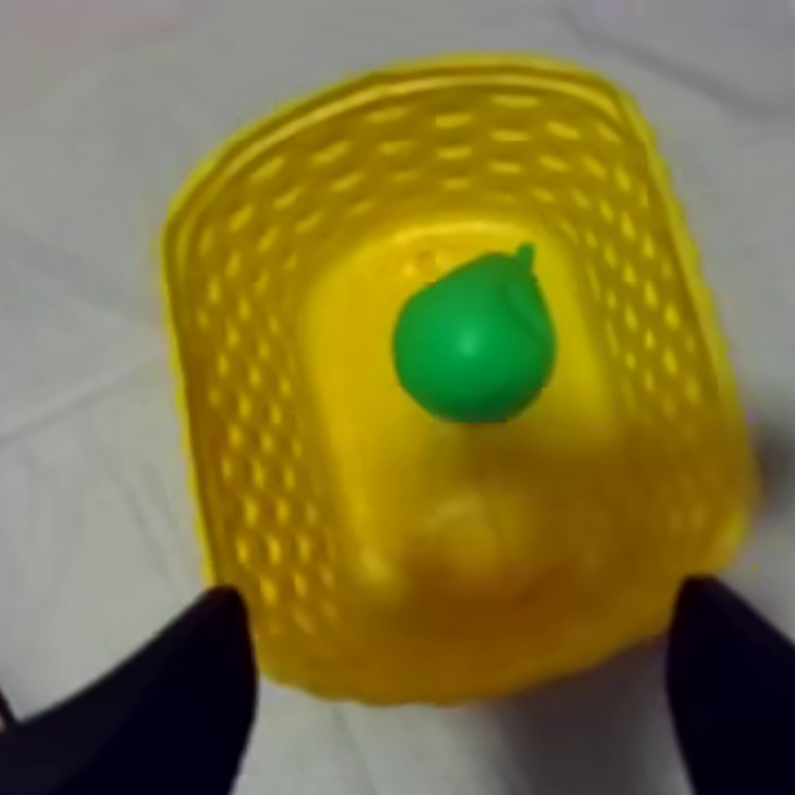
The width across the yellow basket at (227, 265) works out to 179 mm.
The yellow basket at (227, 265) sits 315 mm from the camera.
